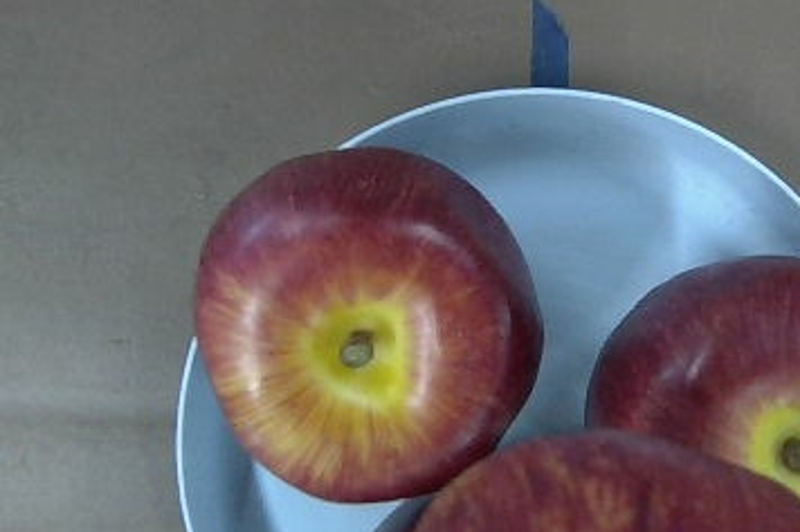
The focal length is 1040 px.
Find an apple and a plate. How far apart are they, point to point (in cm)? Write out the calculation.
Apple: pixel (371, 324), depth ≈ 21.1 cm
Plate: pixel (621, 194), depth ≈ 27.3 cm
Difference in the image plane ≈ 6.4 cm
Depth difference = 27.3 - 21.1 = 6.2 cm
Distance = √(difference in the image plane² + depth difference²) = √(6.4² + 6.2²) = 8.9 cm
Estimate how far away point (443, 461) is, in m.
0.217
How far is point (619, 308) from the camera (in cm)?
27.7
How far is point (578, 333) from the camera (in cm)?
27.8
